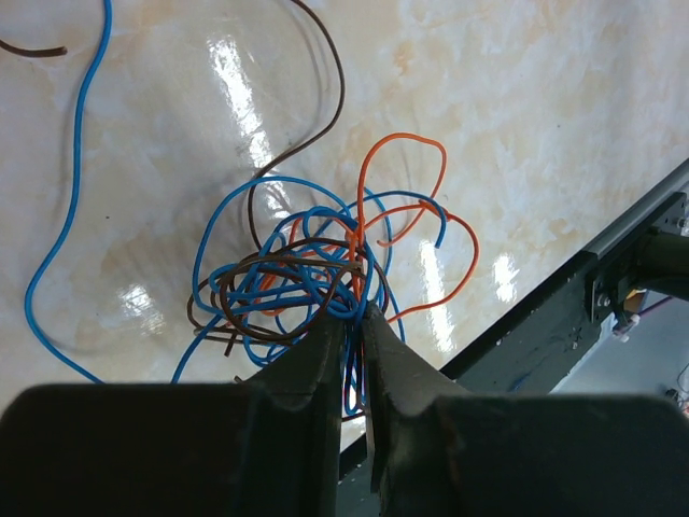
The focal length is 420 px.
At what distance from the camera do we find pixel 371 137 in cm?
20.9

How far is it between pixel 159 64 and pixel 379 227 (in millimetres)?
128

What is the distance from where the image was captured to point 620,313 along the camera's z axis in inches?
18.56

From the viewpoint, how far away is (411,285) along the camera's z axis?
260mm

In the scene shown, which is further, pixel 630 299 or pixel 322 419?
pixel 630 299

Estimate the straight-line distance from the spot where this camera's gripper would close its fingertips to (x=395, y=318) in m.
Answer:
0.114

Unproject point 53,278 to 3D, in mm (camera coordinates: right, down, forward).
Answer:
(-105, 7, 147)

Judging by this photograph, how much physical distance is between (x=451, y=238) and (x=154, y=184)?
178 mm

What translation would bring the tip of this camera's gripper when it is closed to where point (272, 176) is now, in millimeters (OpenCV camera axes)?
(-35, -55, 35)

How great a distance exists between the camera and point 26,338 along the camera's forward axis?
0.482 ft

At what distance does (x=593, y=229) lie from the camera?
0.387m

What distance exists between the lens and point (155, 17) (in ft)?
0.465

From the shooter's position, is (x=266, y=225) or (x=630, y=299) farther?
(x=630, y=299)

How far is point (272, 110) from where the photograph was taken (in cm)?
17.5

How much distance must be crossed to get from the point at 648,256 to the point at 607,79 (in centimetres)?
20.0

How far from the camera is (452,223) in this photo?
0.265 m

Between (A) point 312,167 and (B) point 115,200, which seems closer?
(B) point 115,200

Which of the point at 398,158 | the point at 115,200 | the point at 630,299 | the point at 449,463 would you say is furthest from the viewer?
the point at 630,299

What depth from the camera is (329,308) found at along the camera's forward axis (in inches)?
5.23

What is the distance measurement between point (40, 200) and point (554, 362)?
1.384ft

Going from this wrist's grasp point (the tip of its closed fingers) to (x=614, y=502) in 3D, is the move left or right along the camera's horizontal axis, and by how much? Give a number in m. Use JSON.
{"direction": "right", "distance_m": 0.017}

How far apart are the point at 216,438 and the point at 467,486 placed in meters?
0.019

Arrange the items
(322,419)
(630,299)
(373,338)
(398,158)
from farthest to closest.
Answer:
(630,299) → (398,158) → (373,338) → (322,419)

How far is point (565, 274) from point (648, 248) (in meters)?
0.122

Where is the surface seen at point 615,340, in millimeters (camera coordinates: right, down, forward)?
(316, 97, 496)

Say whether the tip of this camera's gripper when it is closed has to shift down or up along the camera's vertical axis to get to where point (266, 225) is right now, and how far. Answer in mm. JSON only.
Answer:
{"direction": "up", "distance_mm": 34}

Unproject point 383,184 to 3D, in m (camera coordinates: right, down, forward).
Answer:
(0.018, -0.039, 0.223)
